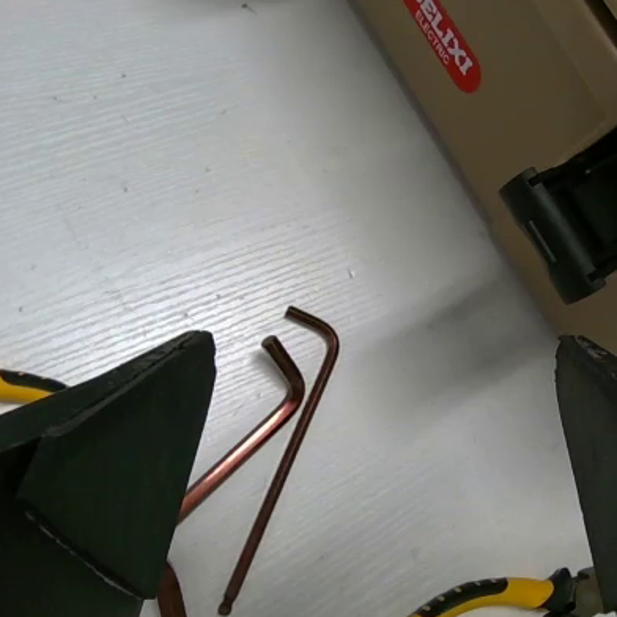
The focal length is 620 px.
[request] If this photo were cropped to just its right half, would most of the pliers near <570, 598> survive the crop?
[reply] Yes.
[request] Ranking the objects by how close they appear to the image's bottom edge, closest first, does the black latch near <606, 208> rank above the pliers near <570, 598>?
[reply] No.
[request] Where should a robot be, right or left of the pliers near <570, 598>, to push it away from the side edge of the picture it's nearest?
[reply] Right.
